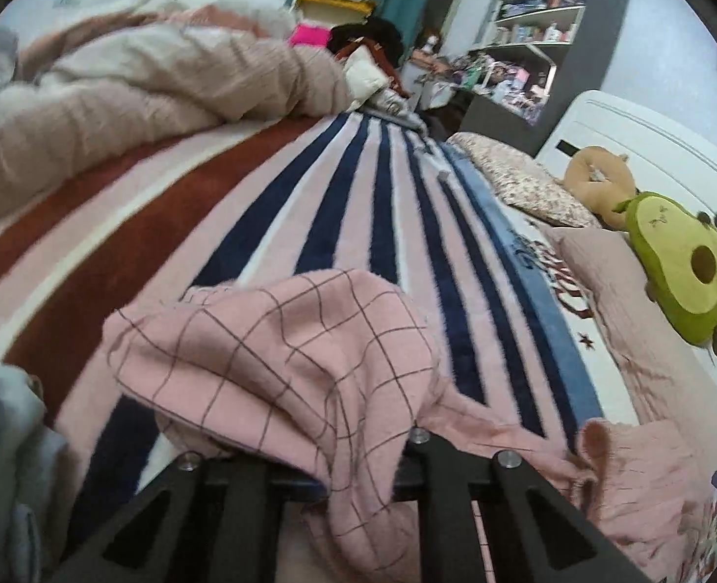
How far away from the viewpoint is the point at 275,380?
0.08 metres

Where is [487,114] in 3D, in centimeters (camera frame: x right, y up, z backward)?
(57.1, 77.7, -106.4)

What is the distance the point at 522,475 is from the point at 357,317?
73 mm

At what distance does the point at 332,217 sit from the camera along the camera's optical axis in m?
0.35

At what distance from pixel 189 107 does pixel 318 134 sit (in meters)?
0.30

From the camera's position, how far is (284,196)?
1.144 ft

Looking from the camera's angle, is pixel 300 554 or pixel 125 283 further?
pixel 125 283

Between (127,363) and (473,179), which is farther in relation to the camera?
(473,179)

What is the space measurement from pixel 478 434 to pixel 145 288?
244 mm

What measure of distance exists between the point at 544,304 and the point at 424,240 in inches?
7.84

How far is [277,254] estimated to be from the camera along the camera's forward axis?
262mm

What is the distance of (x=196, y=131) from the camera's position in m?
0.43

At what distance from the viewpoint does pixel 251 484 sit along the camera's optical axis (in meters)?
0.06

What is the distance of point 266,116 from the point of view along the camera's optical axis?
573 millimetres

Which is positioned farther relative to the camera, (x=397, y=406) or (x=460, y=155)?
(x=460, y=155)

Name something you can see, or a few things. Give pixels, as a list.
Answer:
- pants (271, 357)

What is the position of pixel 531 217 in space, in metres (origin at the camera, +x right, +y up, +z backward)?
(0.443, 0.191, -0.663)

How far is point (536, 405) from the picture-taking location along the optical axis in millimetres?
227
